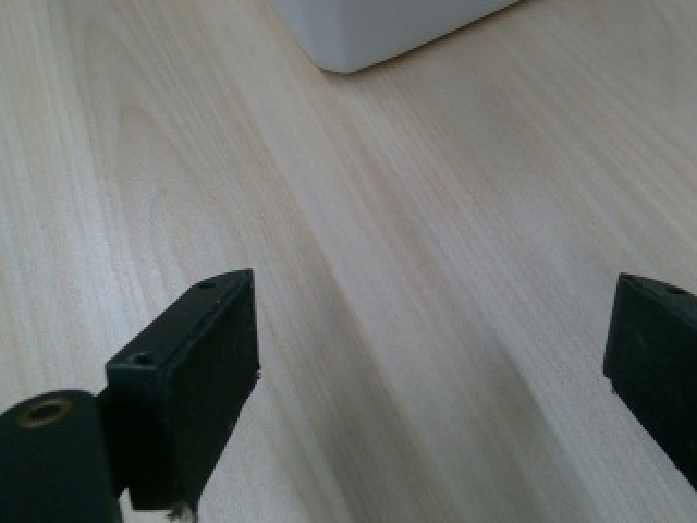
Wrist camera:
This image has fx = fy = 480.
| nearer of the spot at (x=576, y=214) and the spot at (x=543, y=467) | the spot at (x=543, y=467) |
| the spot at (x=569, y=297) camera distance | 0.136m |
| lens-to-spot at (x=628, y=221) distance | 0.143m |
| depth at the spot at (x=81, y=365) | 0.139m |
